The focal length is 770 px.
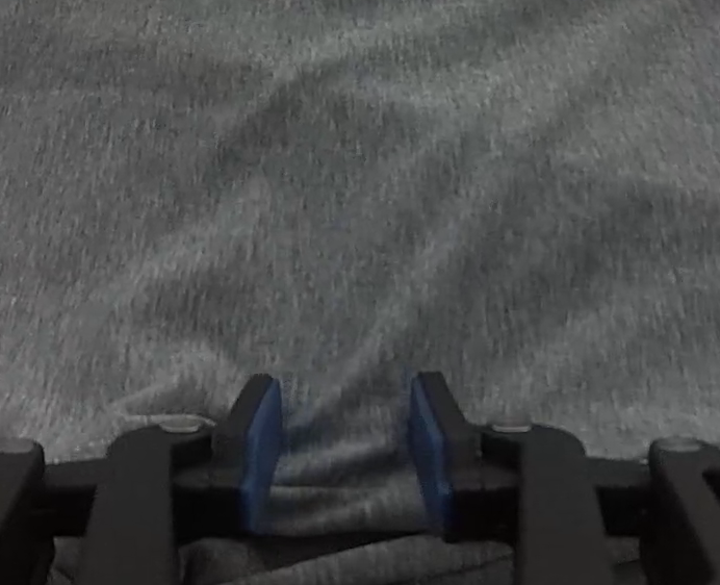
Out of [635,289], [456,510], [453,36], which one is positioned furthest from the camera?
[453,36]

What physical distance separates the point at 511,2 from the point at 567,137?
0.069 meters

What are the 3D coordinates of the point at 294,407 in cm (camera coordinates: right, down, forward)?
(-1.4, 2.5, 17.0)

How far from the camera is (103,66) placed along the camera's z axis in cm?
23.0

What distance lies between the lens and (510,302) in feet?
0.604

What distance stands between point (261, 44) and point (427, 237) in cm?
8.6

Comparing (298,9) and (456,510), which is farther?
(298,9)

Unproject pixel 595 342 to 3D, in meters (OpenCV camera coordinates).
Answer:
(0.055, 0.012, 0.176)

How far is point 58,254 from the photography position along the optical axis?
0.628 feet

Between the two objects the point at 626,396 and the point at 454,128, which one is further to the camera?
the point at 454,128

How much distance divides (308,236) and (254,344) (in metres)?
0.032

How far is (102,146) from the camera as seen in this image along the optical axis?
21.3 centimetres

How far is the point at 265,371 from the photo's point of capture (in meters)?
0.177

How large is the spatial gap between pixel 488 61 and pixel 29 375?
160 mm

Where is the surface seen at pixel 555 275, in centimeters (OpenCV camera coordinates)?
(4.8, -0.4, 18.7)

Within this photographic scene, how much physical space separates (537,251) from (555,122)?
0.042 meters

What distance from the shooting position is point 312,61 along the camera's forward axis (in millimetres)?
222

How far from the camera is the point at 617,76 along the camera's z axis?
224 millimetres

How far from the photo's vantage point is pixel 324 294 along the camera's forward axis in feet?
0.611

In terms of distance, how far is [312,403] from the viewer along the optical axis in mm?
170

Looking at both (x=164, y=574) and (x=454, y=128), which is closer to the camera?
(x=164, y=574)

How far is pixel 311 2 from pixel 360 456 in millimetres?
163

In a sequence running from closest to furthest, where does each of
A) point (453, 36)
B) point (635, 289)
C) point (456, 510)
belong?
point (456, 510)
point (635, 289)
point (453, 36)
